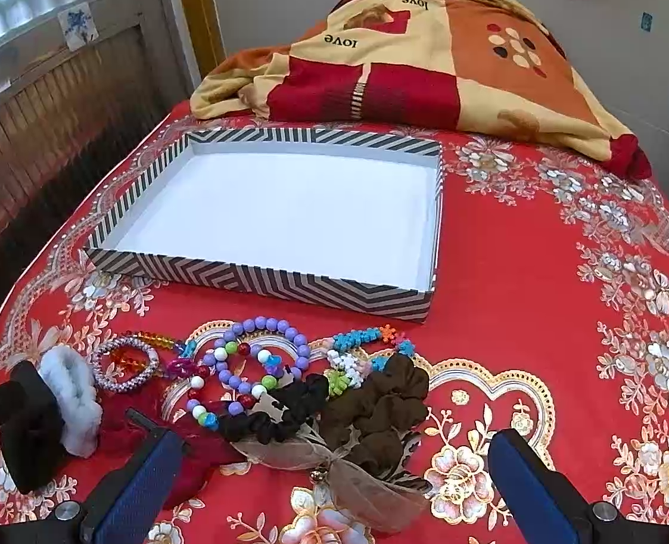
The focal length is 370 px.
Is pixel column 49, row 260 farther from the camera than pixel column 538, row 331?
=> Yes
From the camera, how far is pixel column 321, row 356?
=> 0.253 meters
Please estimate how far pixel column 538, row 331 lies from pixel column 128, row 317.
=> 0.345 meters
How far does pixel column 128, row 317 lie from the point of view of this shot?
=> 0.287 meters
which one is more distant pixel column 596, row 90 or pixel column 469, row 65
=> Pixel column 596, row 90
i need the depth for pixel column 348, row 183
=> 0.389 meters
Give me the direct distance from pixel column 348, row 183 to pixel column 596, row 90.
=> 0.779 meters
